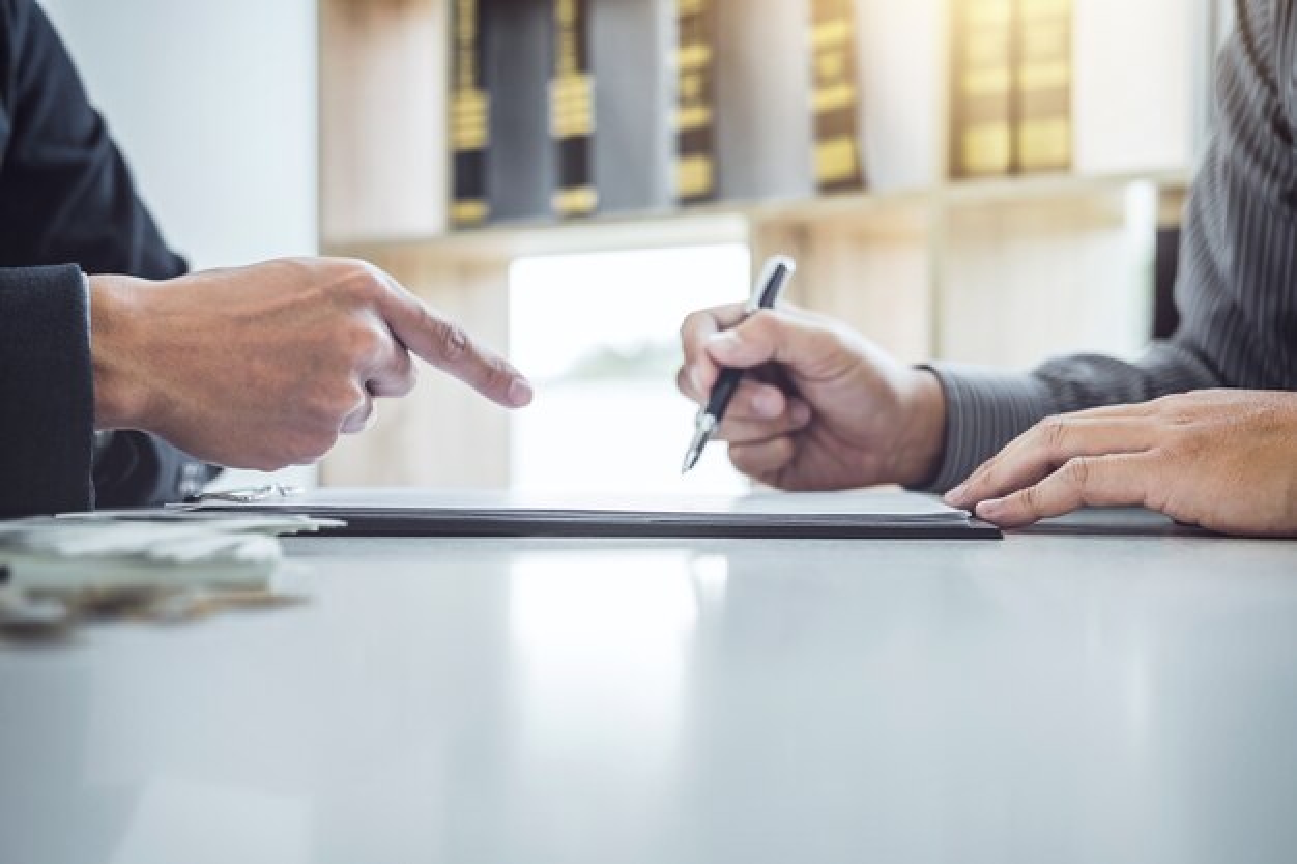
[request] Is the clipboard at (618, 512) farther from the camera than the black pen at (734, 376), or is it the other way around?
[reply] the black pen
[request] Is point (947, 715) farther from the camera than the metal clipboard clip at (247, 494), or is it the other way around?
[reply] the metal clipboard clip at (247, 494)
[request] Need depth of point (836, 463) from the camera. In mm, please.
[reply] 910 mm
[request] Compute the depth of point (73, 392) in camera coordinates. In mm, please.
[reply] 625 mm
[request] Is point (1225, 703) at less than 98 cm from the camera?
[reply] yes
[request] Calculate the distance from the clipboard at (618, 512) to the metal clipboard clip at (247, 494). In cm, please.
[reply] 16.8 cm
